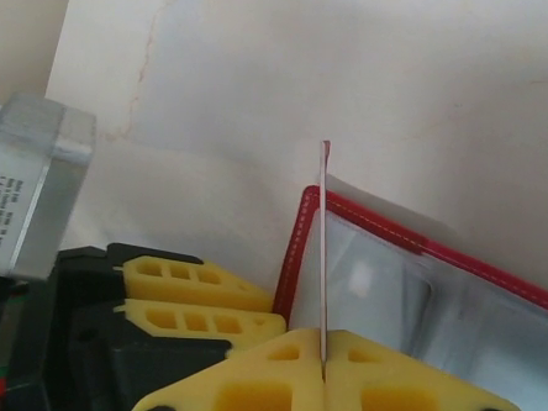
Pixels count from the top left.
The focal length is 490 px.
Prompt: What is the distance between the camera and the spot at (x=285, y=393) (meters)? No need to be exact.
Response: 0.07 meters

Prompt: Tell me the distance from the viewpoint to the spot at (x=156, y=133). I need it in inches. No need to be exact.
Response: 12 inches

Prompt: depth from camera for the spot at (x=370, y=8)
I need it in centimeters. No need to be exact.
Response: 18 centimeters

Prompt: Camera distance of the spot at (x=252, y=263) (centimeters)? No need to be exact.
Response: 22 centimeters

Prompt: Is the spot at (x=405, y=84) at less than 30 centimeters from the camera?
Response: yep

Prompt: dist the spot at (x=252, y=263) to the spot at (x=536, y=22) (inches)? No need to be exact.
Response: 6 inches

